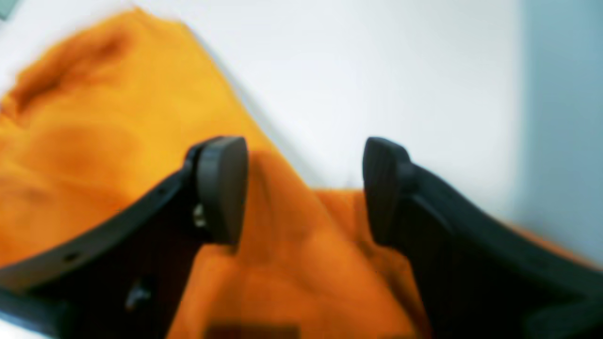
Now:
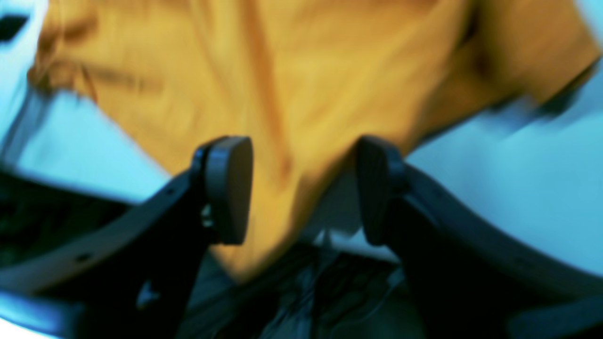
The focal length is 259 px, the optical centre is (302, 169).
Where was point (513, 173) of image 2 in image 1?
out of view
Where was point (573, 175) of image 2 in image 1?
out of view
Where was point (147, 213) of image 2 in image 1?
on the gripper
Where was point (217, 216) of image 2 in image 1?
on the gripper
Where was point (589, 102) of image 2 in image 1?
out of view
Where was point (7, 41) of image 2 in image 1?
out of view
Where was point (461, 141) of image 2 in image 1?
out of view
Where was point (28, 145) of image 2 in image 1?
out of view
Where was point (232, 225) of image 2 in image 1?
on the gripper
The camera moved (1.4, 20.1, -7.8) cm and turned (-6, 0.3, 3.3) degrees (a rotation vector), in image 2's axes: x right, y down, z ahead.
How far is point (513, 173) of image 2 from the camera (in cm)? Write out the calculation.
Match in image 1: out of view, so can't triangulate
Estimated depth ≈ 15.7 cm
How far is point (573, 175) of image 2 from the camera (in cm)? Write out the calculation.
Match in image 1: out of view, so can't triangulate
Estimated depth ≈ 14.8 cm
